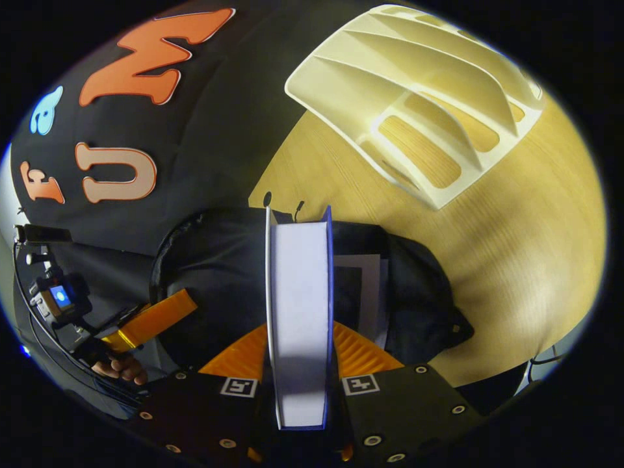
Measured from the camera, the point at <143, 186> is 52.1 centimetres away.
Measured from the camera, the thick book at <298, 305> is 10.6 centimetres away.
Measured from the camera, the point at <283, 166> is 59.9 centimetres away.
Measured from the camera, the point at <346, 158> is 37.8 centimetres away.
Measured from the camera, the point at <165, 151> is 45.3 centimetres away.
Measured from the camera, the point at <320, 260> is 11.0 centimetres away.
